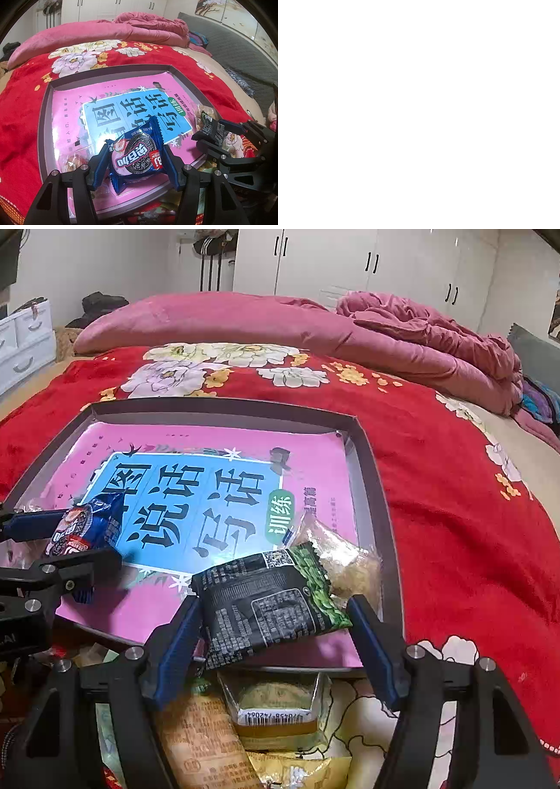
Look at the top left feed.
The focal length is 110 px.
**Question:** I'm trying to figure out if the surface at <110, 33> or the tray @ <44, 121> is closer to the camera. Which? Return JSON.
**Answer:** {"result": "tray @ <44, 121>"}

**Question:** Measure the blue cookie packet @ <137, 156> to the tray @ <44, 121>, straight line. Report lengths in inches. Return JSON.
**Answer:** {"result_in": 5.6}

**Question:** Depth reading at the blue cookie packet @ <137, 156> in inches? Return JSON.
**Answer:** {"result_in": 3.9}

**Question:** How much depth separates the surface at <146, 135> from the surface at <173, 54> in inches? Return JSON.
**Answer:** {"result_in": 10.7}

